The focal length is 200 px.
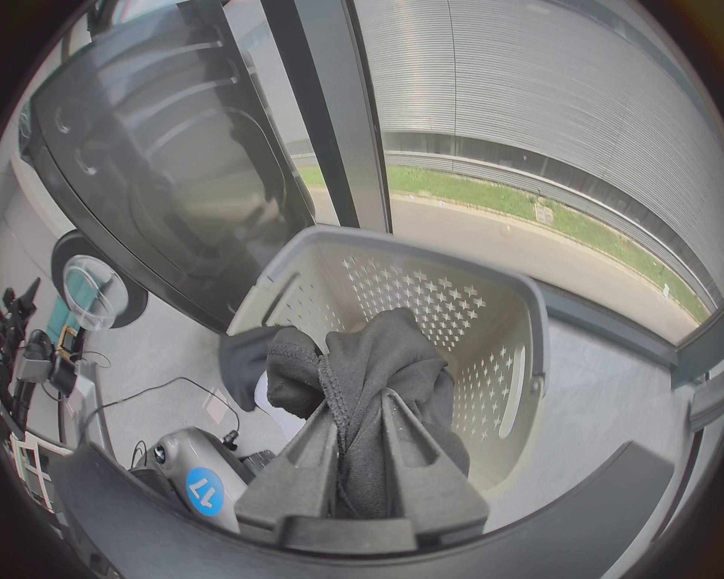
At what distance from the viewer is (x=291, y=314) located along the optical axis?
34.7 centimetres

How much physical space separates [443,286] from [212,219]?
0.410 metres

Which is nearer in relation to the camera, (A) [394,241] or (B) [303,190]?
(A) [394,241]

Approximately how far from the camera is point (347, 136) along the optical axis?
1.102 ft

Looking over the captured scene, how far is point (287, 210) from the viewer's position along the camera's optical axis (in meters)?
0.444

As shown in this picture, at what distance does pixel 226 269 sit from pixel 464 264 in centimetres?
41.0

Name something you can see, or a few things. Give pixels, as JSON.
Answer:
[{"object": "dark garment", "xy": [378, 353]}]

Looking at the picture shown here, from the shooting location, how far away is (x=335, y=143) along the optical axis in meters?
0.320

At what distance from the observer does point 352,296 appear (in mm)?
458

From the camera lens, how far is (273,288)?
30.4 centimetres

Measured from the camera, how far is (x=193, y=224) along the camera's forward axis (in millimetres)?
255

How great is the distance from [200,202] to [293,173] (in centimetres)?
24.6

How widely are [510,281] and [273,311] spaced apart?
0.352 metres

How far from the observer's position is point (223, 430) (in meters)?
0.489

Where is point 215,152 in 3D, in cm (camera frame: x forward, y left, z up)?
(24.6, 25.3, 24.0)

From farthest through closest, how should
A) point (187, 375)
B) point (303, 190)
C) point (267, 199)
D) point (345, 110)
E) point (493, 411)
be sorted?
point (187, 375) → point (303, 190) → point (267, 199) → point (345, 110) → point (493, 411)

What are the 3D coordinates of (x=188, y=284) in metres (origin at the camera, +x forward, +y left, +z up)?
(0.270, 0.299, 0.009)
